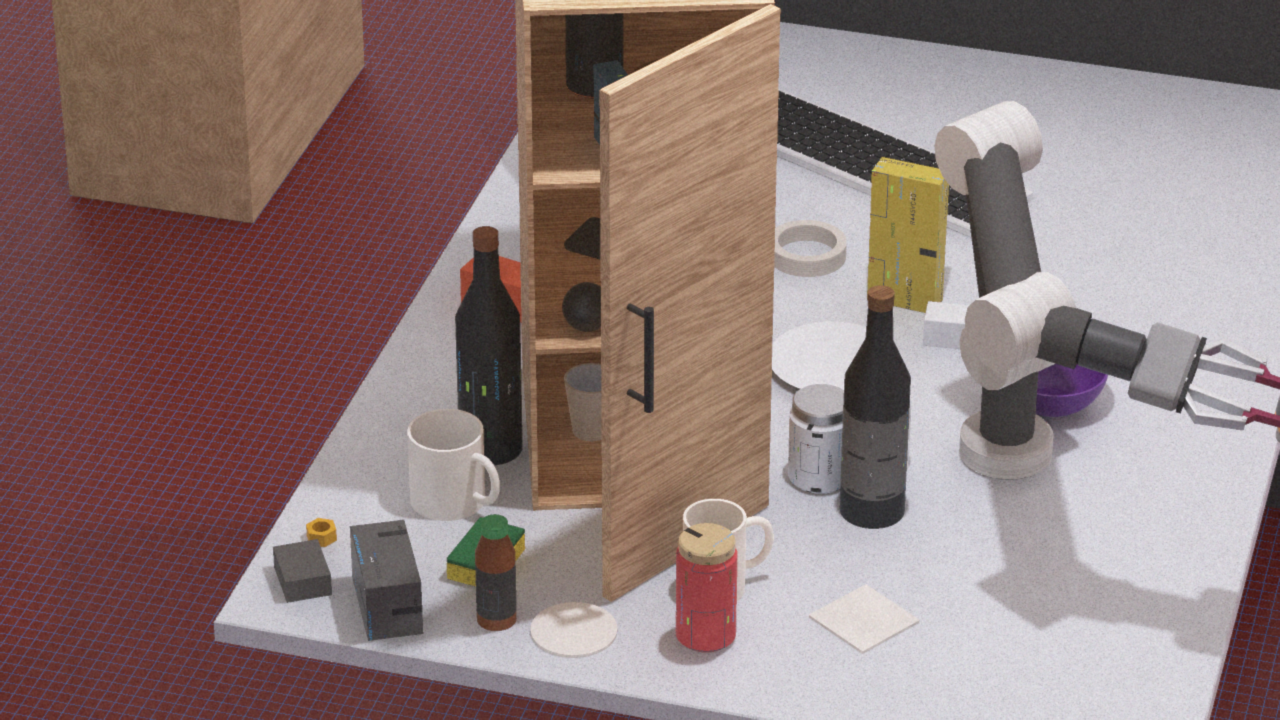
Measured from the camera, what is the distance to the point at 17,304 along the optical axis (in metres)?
6.214

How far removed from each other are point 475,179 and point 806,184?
1.460 metres

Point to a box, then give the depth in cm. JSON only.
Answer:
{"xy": [908, 232], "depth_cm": 485.1}

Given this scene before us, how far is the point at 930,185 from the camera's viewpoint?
15.755ft

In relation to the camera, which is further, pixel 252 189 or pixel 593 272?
pixel 252 189

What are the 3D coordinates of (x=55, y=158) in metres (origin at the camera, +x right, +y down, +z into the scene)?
(-0.989, -0.341, 6.596)

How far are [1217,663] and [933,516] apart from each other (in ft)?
1.332

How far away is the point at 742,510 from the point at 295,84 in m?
2.331

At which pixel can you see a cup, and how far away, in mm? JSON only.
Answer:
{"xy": [585, 400], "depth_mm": 4615}

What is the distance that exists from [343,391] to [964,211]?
130.0 centimetres

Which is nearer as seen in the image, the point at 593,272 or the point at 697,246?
the point at 697,246

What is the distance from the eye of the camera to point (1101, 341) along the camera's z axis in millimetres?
4205

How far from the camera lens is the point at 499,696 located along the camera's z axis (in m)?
5.379

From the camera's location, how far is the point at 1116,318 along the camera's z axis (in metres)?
4.896

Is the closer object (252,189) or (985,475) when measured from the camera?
(985,475)

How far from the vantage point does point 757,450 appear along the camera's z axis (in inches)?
176.82

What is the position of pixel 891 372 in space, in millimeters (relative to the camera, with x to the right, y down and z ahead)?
(285, 14, 4416)

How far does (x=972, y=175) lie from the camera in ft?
14.448

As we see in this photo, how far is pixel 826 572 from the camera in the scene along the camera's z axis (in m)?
4.449
